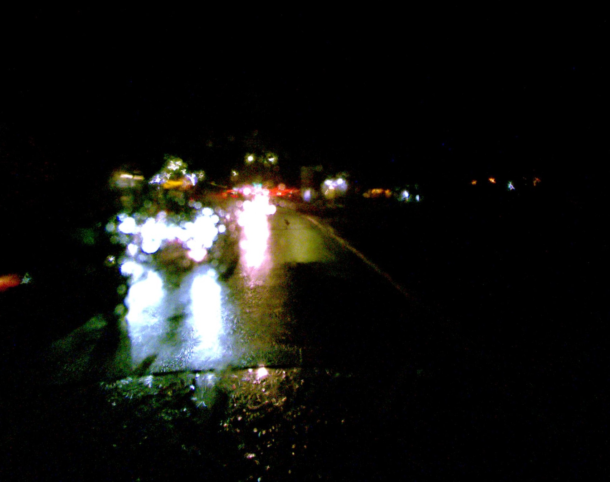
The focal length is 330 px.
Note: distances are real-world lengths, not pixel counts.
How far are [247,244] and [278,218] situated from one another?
1392 centimetres

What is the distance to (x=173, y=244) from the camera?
28.6 feet

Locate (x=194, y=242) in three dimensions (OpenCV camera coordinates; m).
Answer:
(-3.03, 0.04, 8.91)

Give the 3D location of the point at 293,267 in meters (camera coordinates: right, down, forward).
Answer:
(-0.29, 0.63, 8.14)

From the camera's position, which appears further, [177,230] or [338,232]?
[338,232]

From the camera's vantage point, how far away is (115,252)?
4.51 metres

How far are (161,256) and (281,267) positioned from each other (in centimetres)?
327

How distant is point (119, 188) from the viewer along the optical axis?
21.5m

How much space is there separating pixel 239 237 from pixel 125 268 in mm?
9611

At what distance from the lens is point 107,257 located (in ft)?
14.3

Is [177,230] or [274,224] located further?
[274,224]

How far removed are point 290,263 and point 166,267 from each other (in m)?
3.28

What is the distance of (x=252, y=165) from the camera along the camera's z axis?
78.0 meters

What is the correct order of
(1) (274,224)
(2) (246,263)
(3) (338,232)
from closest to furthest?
(2) (246,263) → (3) (338,232) → (1) (274,224)

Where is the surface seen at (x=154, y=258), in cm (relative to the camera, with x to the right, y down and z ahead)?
(-419, 49, 911)

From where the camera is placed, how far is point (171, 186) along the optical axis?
18610mm

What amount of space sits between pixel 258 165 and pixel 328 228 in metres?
65.8

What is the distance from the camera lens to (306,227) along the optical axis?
18.1m

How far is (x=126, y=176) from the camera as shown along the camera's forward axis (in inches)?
839

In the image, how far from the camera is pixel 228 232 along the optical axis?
12196 millimetres

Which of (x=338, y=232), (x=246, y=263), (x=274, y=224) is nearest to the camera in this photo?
(x=246, y=263)

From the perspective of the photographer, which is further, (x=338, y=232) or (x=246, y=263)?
(x=338, y=232)

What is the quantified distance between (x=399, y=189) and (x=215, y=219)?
190 ft
